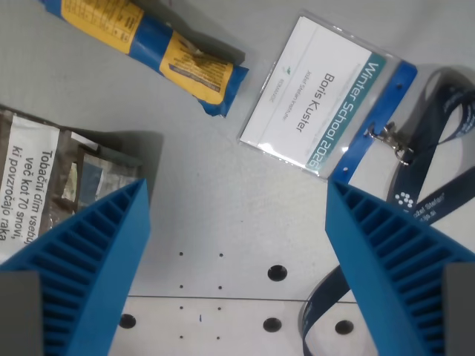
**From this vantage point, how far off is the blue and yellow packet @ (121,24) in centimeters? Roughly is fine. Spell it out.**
twenty-nine centimetres

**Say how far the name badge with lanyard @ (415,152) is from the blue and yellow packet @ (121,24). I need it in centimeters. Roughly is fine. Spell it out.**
twenty-four centimetres

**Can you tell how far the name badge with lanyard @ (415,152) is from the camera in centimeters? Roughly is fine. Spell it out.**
thirty-five centimetres

